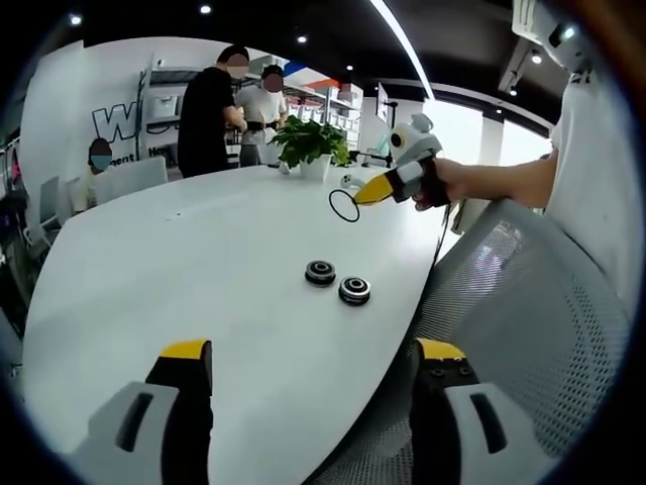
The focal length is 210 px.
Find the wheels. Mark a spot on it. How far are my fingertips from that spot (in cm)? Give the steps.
Where the fingertips would meet: pixel (325, 346), depth ≈ 11.6 cm
Wheels: pixel (320, 274), depth ≈ 29.2 cm
Forward = object depth − fingertip depth = 29.2 − 11.6 = 17.6 cm
Right of the fingertips ≈ -0.2 cm
Down from the fingertips ≈ -2.0 cm
Total distance = √(forward² + right² + down²) = √(17.6² + (-0.2)² + (-2.0)²) = 17.7 cm
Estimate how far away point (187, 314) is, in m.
0.216
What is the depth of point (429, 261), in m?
0.380
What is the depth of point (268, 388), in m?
0.157
